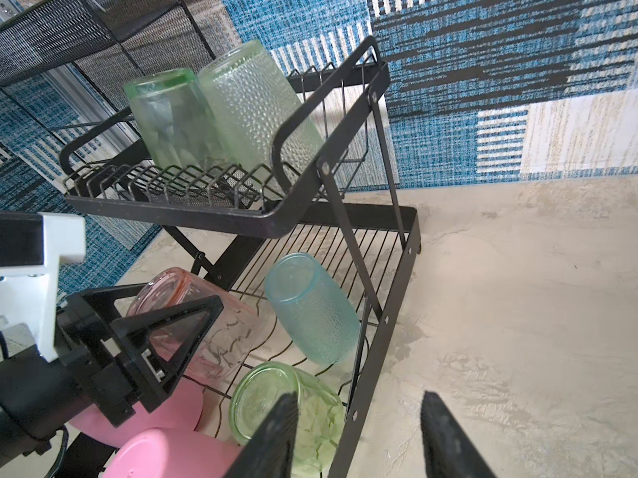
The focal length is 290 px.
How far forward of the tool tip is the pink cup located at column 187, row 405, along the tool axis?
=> ~15.6 centimetres
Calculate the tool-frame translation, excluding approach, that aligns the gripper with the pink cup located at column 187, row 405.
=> 19.3 centimetres left; 20.7 centimetres down
